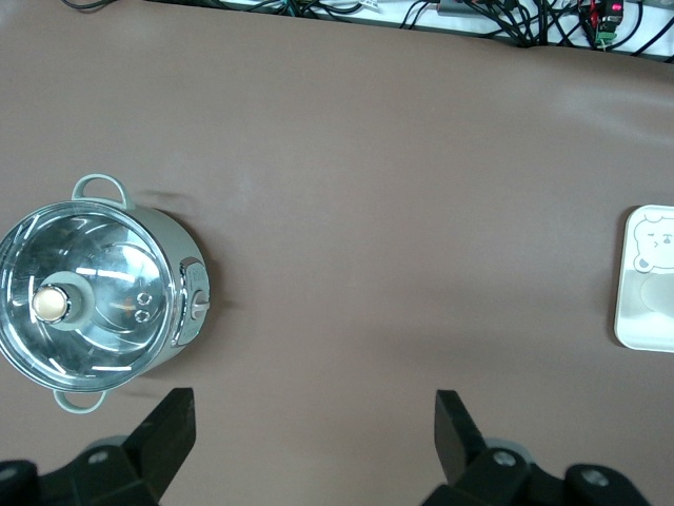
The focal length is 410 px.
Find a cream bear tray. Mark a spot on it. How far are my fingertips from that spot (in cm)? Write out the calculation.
Where the fingertips would meet: at (314, 412), depth ≈ 16.4 cm
Cream bear tray: at (645, 311), depth ≈ 62.3 cm
Ahead = object depth − fingertip depth = 62.3 − 16.4 = 45.9 cm
Right of the fingertips ≈ 47.9 cm
Down from the fingertips ≈ 2.1 cm
Total distance = √(ahead² + right² + down²) = √(45.9² + 47.9² + 2.1²) = 66.4 cm
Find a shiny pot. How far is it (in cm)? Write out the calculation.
Pixel: (103, 278)
Opposite edges: (38, 210), (147, 368)
Apparent span = √((147 − 38)² + (368 − 210)²) = 192 px
Physical span ≈ 23.9 cm
Distance = focal length × physical span ÷ apparent span = 410 × 23.9 ÷ 192 = 51.0 cm
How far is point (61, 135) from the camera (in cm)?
63.3
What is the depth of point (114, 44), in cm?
62.7
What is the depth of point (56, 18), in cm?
62.6
